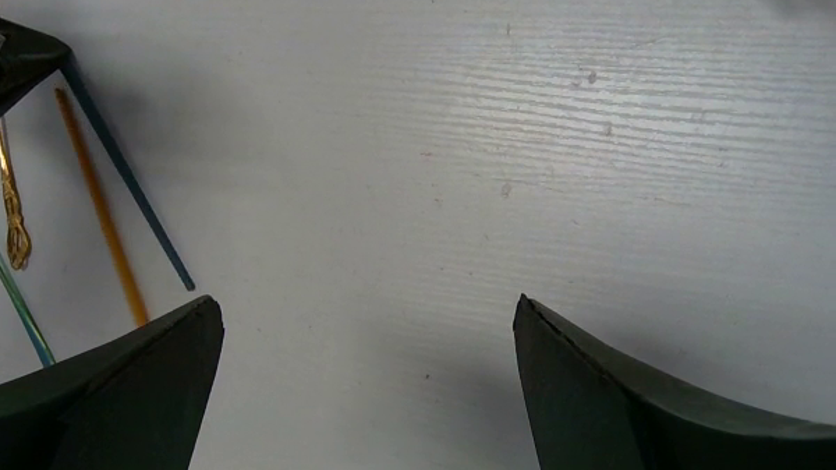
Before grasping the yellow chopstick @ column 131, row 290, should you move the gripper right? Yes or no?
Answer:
No
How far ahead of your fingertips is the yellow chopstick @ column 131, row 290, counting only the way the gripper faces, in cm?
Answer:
10.9 centimetres
